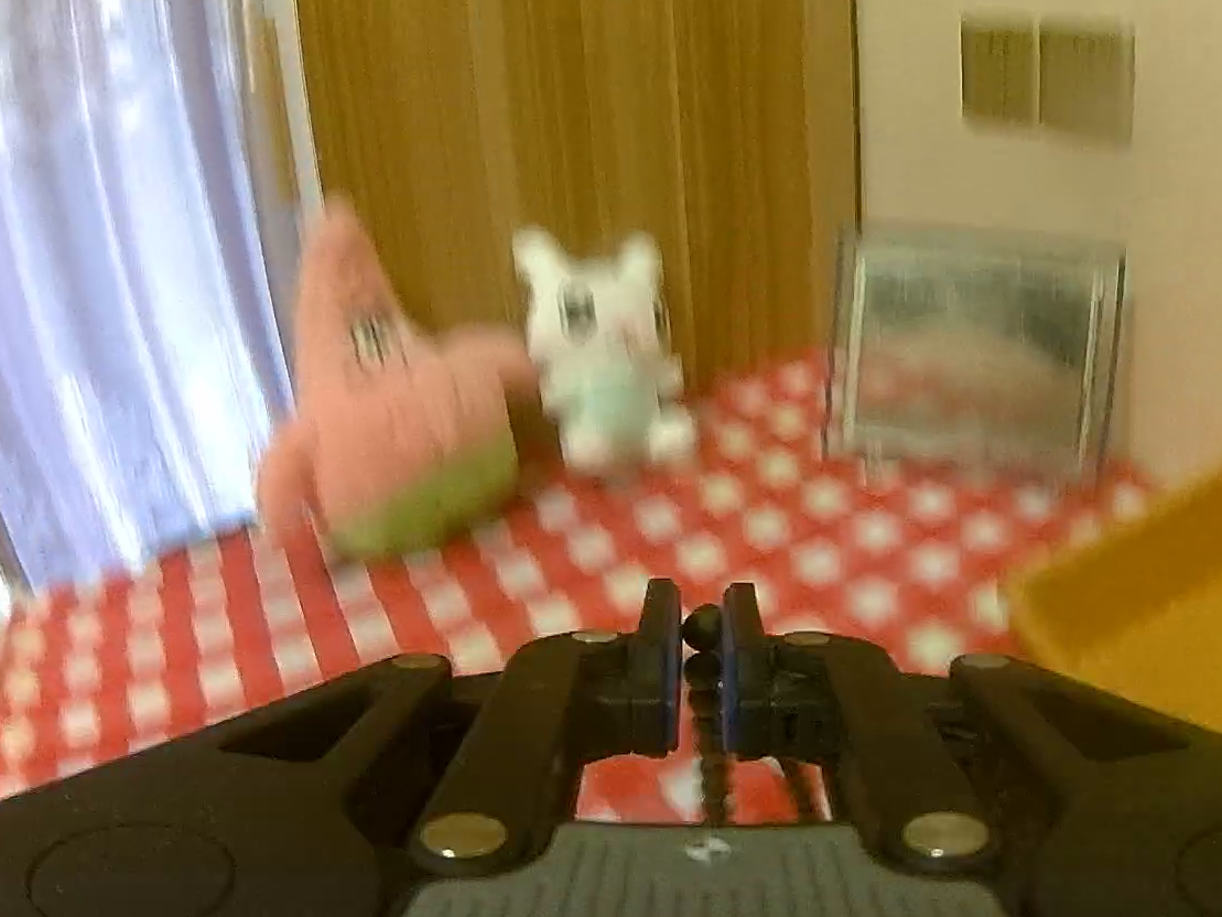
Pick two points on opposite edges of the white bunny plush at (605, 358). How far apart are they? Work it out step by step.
Actual size ≈ 15.7 cm
Opposite edges: (585, 260), (627, 462)
Apparent size = √((627 - 585)² + (462 - 260)²) = 206 px
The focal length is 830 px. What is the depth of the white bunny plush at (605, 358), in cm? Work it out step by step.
Depth = focal length × actual size / apparent size = 830 × 15.7 / 206 = 63.3 cm
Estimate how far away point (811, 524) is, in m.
0.559
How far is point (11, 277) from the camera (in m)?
0.979
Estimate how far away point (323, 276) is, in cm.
50.4
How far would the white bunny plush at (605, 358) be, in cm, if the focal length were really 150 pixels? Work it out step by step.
Depth = focal length × actual size / apparent size = 150 × 15.7 / 206 = 11.4 cm
